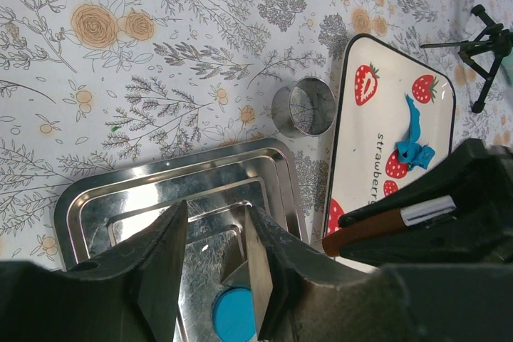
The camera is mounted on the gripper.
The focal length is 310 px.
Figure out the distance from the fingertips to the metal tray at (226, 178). Estimated at 18.8 cm.
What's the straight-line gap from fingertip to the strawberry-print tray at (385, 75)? Distance is 42.2 cm.
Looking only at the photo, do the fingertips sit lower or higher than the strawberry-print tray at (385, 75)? The fingertips are lower in the photo.
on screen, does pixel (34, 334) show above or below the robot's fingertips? In the 2D image, pixel (34, 334) is below the robot's fingertips.
